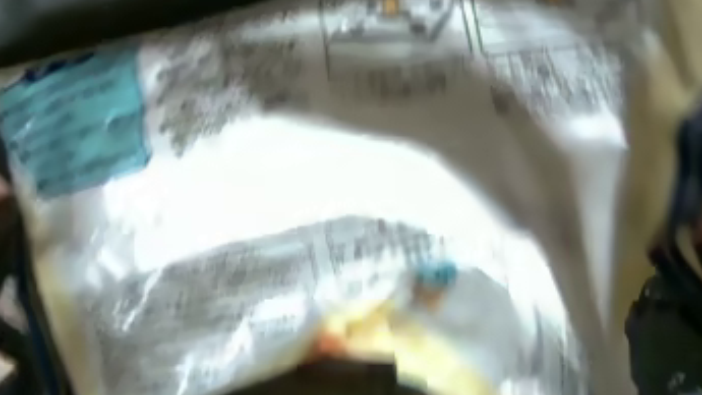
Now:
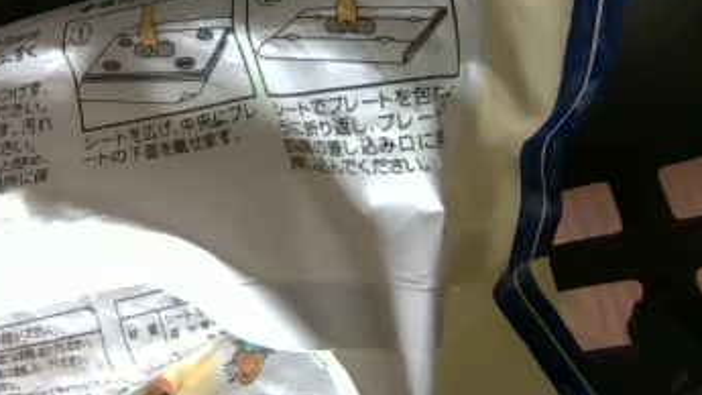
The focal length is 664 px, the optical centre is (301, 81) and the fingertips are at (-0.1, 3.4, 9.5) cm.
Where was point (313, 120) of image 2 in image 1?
[520, 72]
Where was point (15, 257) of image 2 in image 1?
[266, 173]
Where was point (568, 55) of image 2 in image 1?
out of view
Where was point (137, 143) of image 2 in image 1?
[372, 87]
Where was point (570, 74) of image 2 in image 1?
out of view
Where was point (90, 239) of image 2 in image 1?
[335, 150]
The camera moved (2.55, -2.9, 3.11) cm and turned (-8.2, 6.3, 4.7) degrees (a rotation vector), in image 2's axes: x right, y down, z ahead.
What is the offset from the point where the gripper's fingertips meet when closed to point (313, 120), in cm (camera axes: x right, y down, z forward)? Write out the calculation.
In image 1: (520, 72)
Lens distortion: small
Without the rotation = (520, 72) rotated by (8.2, -6.3, -4.7) degrees = (439, -37)
Parallax in y = -37 − 120 = -157 px
Pixels from centre = -37 − 81 = -118 px
Depth = (focal length × move down − pixels from centre × move ahead) ÷ parallax = (664 × (-2.9) − (-118) × 3.11) ÷ (-157) = (-1925.6 − (-366.98)) ÷ (-157) = -1558.62 ÷ (-157) = 9.9 cm
Right of the camera = (x − centre x) × depth ÷ focal length = (313 − 301) × 9.9 ÷ 664 = 0.2 cm
Down from the camera = (y − centre y) × depth ÷ focal length = (120 − 81) × 9.9 ÷ 664 = 0.6 cm
Offset = (right, down, depth) − fingertips = (0.2, 0.6, 9.9) − (-0.1, 3.4, 9.5) = (0.3, -2.8, 0.4) cm
Between the fingers? no
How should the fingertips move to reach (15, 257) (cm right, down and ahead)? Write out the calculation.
In image 1: (266, 173)
Lens distortion: small
Without the rotation = (266, 173) rotated by (8.2, -6.3, -4.7) degrees = (197, 83)
Parallax in x = 197 − 15 = 182 px
Pixels from centre = 197 − 301 = -104 px
Depth = (focal length × move right − pixels from centre × move ahead) ÷ parallax = (664 × 2.55 − (-104) × 3.11) ÷ 182 = (1693.2 − (-323.44)) ÷ 182 = 2016.64 ÷ 182 = 11.1 cm
Right of the camera = (x − centre x) × depth ÷ focal length = (15 − 301) × 11.1 ÷ 664 = -4.8 cm
Down from the camera = (y − centre y) × depth ÷ focal length = (257 − 81) × 11.1 ÷ 664 = 2.9 cm
Offset = (right, down, depth) − fingertips = (-4.8, 2.9, 11.1) − (-0.1, 3.4, 9.5) = (-4.7, -0.5, 1.6) cm
Between the fingers? maybe
